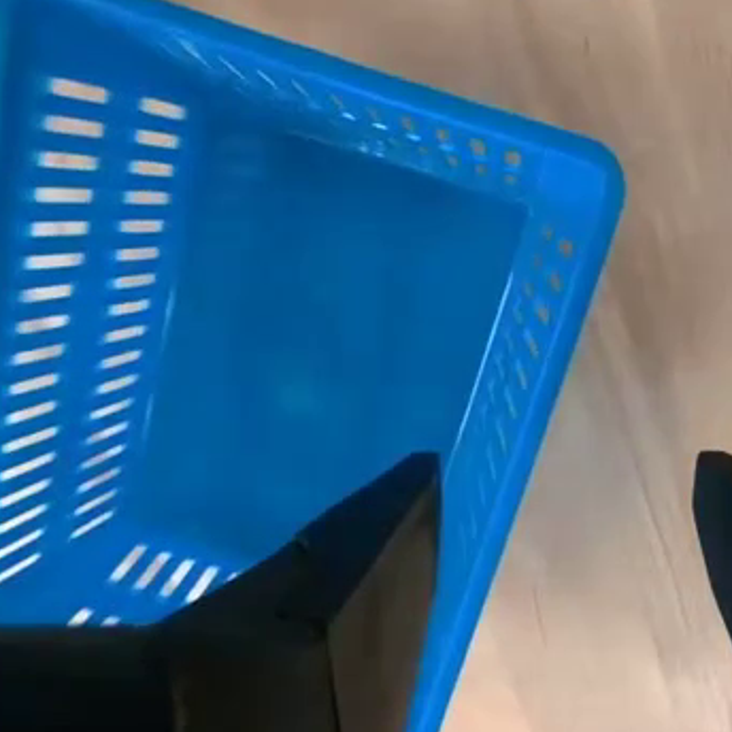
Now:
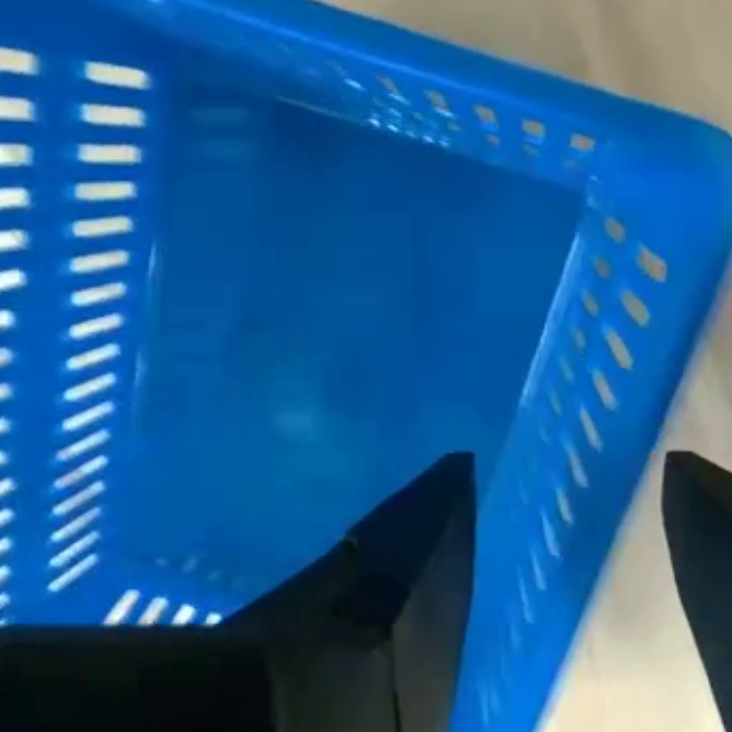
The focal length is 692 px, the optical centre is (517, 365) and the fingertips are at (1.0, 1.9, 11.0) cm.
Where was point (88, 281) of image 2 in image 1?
[123, 297]
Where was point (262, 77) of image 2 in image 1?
[274, 112]
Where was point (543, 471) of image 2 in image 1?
[482, 443]
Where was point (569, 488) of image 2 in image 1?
[495, 452]
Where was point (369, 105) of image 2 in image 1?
[357, 135]
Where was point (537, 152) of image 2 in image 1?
[483, 169]
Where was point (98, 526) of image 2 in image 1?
[116, 501]
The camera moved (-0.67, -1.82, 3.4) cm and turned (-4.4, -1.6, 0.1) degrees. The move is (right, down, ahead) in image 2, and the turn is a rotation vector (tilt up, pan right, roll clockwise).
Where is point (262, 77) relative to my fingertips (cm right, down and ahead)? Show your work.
In image 1: (274, 112)
Lens distortion: small
Without the rotation = (274, 112) rotated by (4.4, 1.6, -0.1) degrees = (288, 53)
Shift in x = 288 - 262 = 26 px
Pixels from centre = 288 - 517 = -229 px
Depth = (focal length * move right - pixels from centre * move ahead) / shift = (692 * (-0.67) - (-229) * 3.4) / 26 = (-463.64 - (-778.6)) / 26 = 314.96 / 26 = 12.1 cm
Right of the camera = (x - centre x) * depth / focal length = (262 - 517) * 12.1 / 692 = -4.5 cm
Down from the camera = (y - centre y) * depth / focal length = (77 - 365) * 12.1 / 692 = -5.0 cm
From the fingertips = (right, down, depth) - fingertips = (-4.5, -5.0, 12.1) - (1.0, 1.9, 11.0) = (-5.5, -6.9, 1.1) cm
Between the fingers? no
